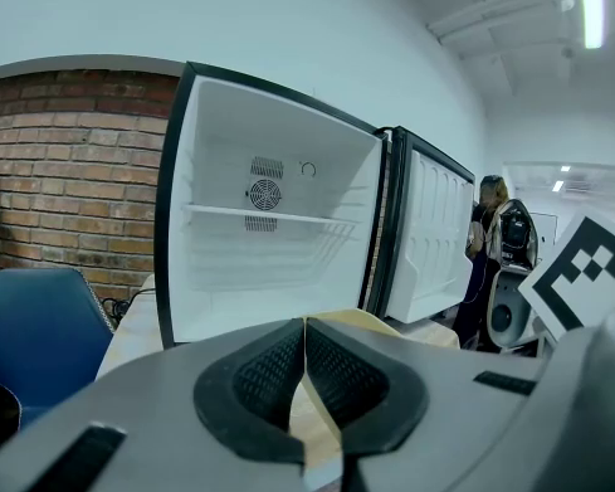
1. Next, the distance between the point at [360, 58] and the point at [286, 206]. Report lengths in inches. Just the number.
33.0
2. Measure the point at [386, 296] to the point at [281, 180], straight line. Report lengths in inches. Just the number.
15.7
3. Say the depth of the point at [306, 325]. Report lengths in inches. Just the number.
4.2
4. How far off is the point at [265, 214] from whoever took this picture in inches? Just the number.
13.3
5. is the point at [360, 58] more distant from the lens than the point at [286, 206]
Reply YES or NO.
YES.
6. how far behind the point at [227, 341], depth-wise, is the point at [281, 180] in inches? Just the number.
16.6
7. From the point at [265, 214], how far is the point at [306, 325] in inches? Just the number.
10.4
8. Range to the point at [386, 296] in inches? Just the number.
16.0
